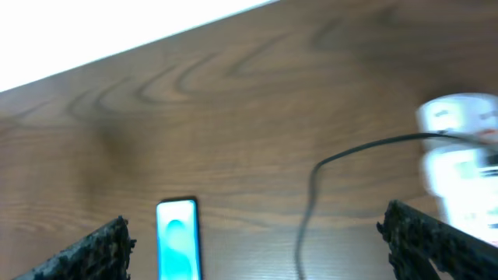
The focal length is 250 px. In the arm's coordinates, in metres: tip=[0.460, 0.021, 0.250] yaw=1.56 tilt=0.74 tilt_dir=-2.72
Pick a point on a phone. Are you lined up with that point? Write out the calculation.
Phone: at (179, 238)
Spot straight below the gripper: (317, 209)
Gap right in the image ~ -0.208 m
Gap up in the image ~ -0.047 m
Image right, in the arm's axes = (cos(yaw), sin(yaw)) = (cos(1.56), sin(1.56)) = (0.011, 1.000)
Image up, in the arm's axes = (-sin(yaw), cos(yaw)) = (-1.000, 0.011)
Move = gap right * image right + gap up * image up = -0.208 * (0.011, 1.000) + (-0.047) * (-1.000, 0.011) = (0.045, -0.209) m
Target = tip + move = (0.460, 0.021) + (0.045, -0.209) = (0.505, -0.188) m
Distance to move = sqrt(0.045**2 + (-0.209)**2) = 0.214 m
Lined up (within 0.02 m)? 0.214 >= 0.02, so no
